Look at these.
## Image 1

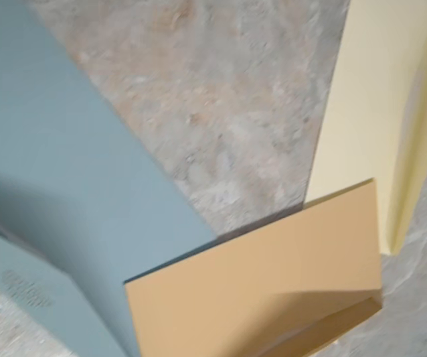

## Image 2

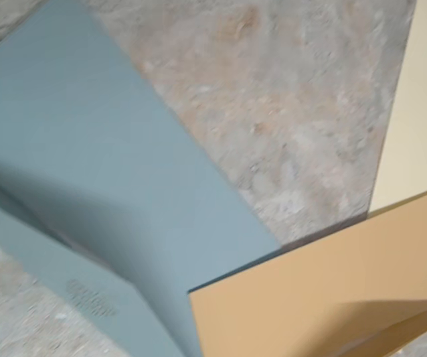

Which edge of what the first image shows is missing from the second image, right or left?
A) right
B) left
A)
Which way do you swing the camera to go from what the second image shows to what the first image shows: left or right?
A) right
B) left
A)
